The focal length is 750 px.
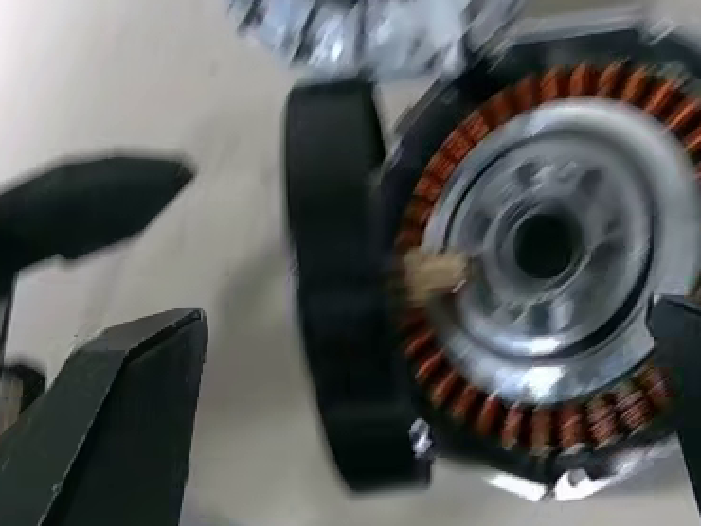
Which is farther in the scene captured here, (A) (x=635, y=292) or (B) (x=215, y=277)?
(B) (x=215, y=277)

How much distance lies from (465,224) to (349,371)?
4.4cm

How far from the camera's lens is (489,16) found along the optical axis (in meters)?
0.161

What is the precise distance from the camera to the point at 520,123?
158 mm

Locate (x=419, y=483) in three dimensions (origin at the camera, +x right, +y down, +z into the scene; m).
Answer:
(0.014, 0.046, 0.155)

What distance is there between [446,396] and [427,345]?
0.039ft

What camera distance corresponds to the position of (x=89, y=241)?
0.207 m

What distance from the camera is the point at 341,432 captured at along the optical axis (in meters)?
0.145

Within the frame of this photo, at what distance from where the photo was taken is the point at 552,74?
15.8 centimetres

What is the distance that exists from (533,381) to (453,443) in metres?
0.022

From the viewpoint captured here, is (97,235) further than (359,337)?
Yes

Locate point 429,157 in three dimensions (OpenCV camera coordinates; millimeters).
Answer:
(18, -24, 175)

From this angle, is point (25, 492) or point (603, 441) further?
point (603, 441)

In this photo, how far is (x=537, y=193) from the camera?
0.502 feet

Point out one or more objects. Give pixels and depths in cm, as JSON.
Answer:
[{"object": "housing", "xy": [576, 246], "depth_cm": 14.5}]

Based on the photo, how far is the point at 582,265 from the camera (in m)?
0.143

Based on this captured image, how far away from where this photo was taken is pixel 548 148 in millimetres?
153

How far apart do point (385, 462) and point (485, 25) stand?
3.74 inches
